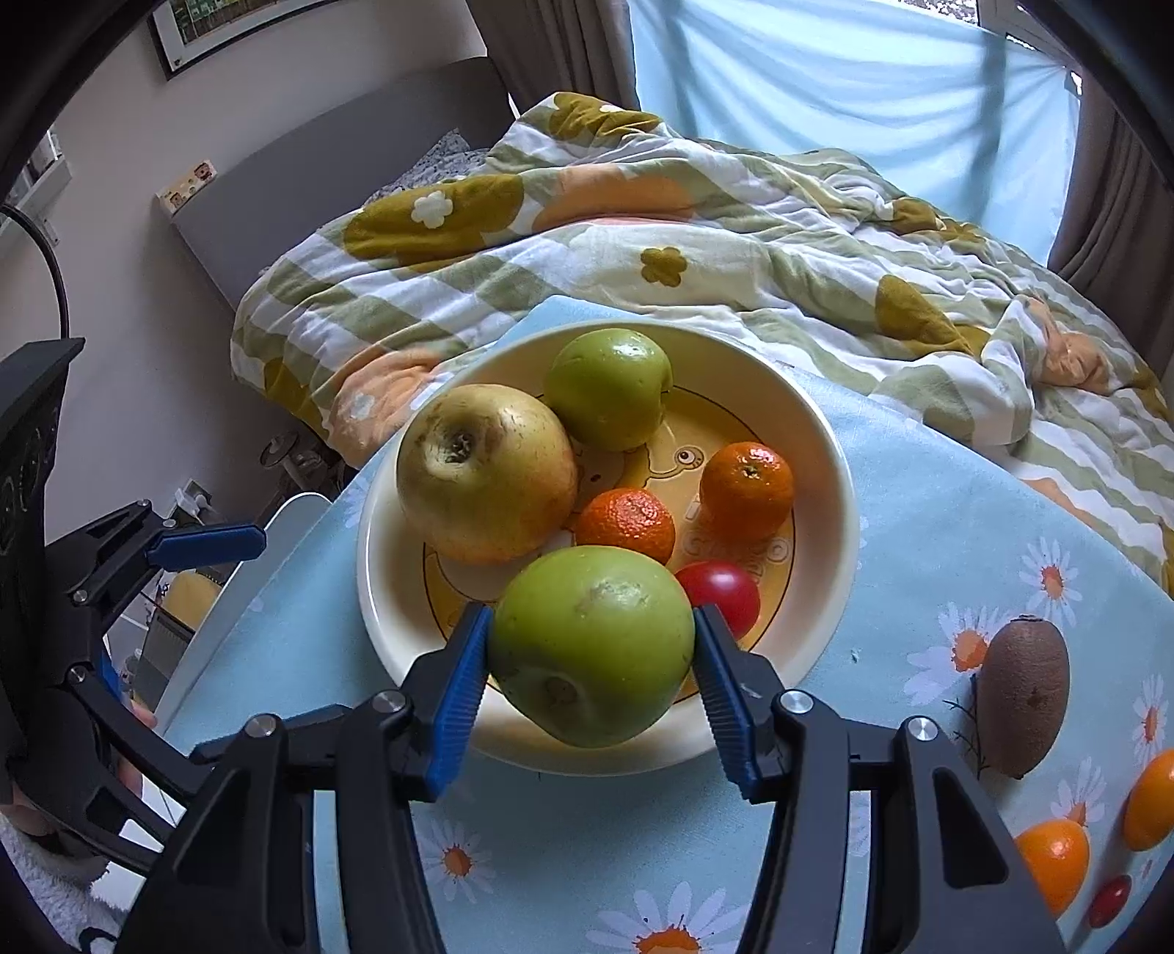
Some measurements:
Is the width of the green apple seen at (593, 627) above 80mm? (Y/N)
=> N.
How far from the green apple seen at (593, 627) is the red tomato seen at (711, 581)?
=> Approximately 60mm.
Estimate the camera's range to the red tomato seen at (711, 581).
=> Approximately 142mm.
